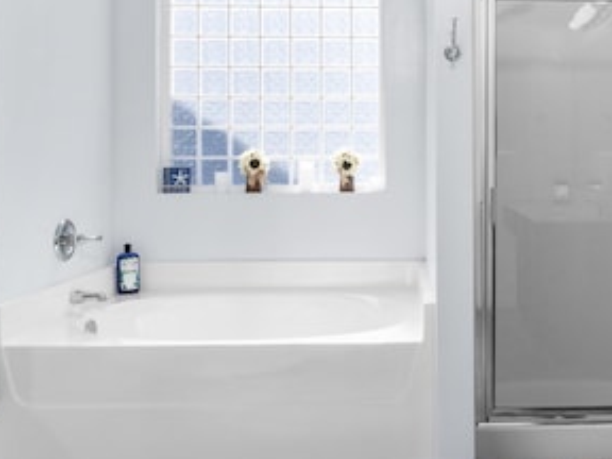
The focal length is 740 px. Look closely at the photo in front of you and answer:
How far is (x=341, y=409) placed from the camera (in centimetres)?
268

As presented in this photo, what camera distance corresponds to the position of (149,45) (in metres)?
3.75

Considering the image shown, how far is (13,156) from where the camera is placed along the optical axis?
289 centimetres

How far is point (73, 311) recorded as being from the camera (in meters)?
3.31

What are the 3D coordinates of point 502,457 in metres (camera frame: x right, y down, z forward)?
(0.76, 0.87, 2.84)

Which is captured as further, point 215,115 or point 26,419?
point 215,115

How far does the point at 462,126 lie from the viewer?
2.43 meters

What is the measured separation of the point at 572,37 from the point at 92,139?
85.2 inches

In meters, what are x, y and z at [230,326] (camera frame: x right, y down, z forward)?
(-0.32, 0.43, 3.58)

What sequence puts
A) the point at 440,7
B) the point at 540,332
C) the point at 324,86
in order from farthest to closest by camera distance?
the point at 324,86 > the point at 540,332 > the point at 440,7

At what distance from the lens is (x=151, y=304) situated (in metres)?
3.55

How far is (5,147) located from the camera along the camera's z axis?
2831mm

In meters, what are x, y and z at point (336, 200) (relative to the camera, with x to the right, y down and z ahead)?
(0.16, -0.14, 3.69)

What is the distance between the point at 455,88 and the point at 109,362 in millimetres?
1506

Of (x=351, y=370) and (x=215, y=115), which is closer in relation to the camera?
(x=351, y=370)

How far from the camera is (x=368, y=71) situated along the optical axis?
12.2 ft

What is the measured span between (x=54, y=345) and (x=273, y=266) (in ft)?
3.85

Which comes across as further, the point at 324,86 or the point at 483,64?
the point at 324,86

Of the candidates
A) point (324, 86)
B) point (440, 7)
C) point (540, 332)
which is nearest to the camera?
point (440, 7)

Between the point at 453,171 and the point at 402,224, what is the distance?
4.00 feet

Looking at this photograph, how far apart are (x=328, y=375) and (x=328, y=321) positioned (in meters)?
0.82

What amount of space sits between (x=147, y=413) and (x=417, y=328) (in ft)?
3.22

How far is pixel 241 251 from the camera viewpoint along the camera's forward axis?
3.76m
